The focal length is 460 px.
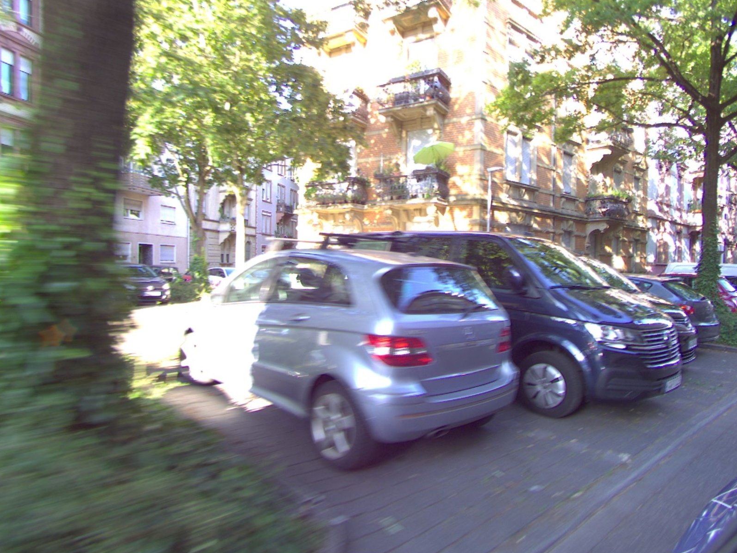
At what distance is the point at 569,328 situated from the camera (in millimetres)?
4688

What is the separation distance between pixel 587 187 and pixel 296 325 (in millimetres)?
21790

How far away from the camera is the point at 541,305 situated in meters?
4.89

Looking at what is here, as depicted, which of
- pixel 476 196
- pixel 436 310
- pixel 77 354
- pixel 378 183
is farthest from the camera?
pixel 378 183

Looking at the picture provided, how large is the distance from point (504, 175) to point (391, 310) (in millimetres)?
15485

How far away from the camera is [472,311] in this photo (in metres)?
3.66

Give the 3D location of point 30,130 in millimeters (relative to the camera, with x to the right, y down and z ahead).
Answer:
(-1555, -646, 2066)

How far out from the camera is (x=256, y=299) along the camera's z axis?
14.8ft

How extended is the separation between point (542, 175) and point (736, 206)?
3436cm

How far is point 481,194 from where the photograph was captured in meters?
16.3

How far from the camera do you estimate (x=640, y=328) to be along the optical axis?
181 inches

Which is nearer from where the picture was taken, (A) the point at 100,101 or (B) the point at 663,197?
(A) the point at 100,101

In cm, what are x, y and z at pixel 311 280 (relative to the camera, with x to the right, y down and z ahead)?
(-48, 3, 388)

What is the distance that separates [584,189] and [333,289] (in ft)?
70.5

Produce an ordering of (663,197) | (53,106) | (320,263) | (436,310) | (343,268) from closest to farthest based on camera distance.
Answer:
(53,106), (436,310), (343,268), (320,263), (663,197)

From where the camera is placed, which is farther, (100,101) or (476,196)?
(476,196)

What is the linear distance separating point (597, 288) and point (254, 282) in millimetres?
3617

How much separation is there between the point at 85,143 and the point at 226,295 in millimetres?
2973

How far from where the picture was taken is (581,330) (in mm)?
4637

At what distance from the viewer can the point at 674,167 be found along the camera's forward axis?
29883 mm

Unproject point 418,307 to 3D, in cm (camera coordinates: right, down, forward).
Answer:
(35, 21, 330)

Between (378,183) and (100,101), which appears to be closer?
(100,101)

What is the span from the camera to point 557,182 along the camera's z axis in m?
20.0
